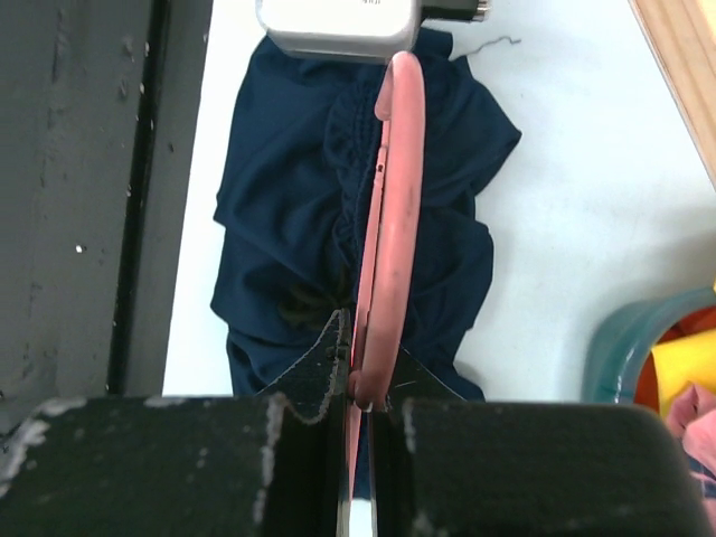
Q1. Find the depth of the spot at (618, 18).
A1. about 35.3 cm

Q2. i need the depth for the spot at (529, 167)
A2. about 36.0 cm

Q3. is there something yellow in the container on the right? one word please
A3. yes

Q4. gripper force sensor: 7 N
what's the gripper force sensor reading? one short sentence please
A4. the gripper force sensor reads 7 N.

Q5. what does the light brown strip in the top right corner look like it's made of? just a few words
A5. it looks like wood

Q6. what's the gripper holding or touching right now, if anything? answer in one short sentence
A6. it's holding a long, thin pink object that looks a bit like a hanger.

